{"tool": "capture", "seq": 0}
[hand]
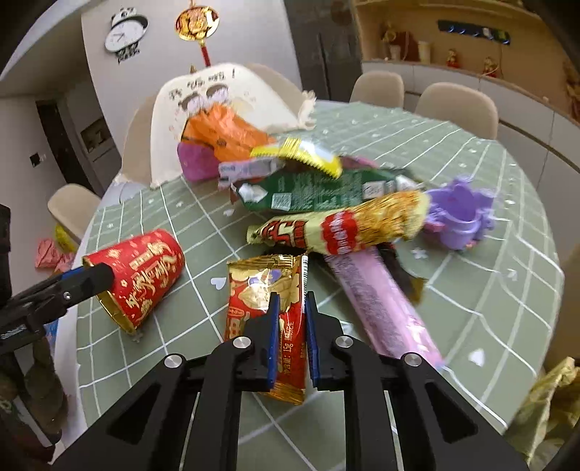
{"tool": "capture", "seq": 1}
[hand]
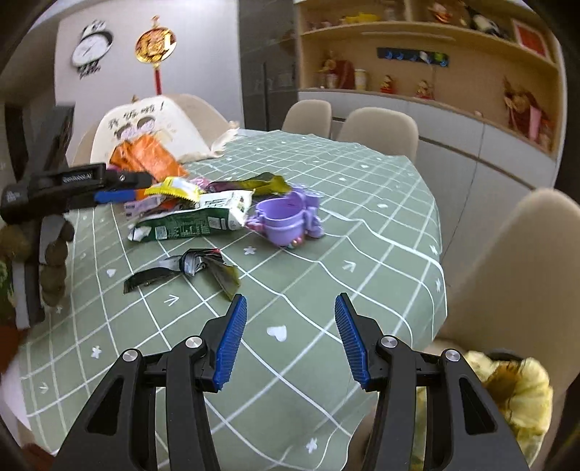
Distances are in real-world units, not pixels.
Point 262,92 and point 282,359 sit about 2084 millimetres from each other.
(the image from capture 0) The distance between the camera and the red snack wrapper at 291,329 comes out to 105 millimetres.
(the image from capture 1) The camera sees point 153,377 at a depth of 60 millimetres.
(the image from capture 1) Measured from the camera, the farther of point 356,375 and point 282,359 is point 282,359.
